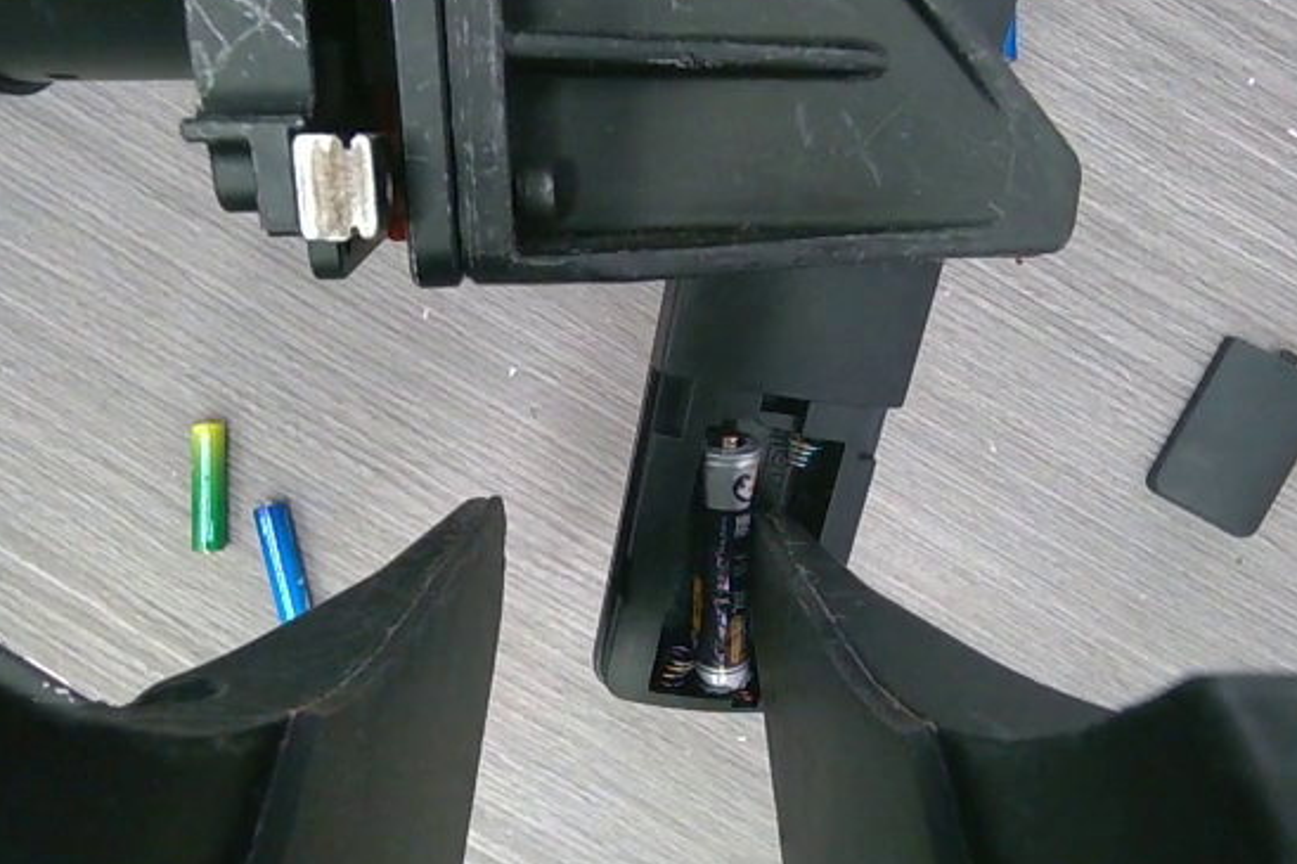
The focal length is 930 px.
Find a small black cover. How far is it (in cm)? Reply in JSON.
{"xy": [1255, 413], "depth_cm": 29.5}
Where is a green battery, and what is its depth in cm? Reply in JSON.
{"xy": [207, 436], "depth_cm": 30.3}
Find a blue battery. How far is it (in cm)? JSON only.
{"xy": [275, 524], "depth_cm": 30.3}
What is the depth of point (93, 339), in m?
0.312
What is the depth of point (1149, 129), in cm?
29.8
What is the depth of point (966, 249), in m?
0.120
